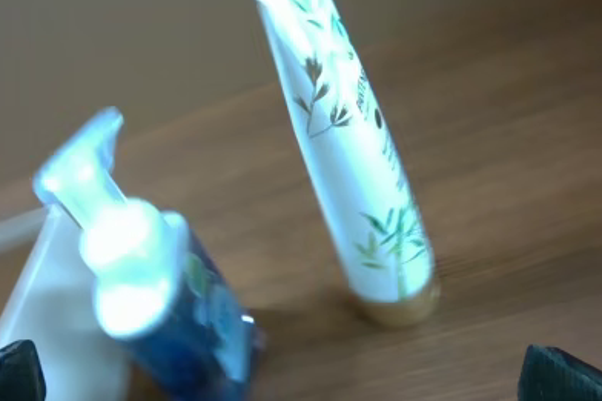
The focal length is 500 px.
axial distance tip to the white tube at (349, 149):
12.4 cm.
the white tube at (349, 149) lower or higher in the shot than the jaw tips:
Higher.
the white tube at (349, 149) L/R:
Right.
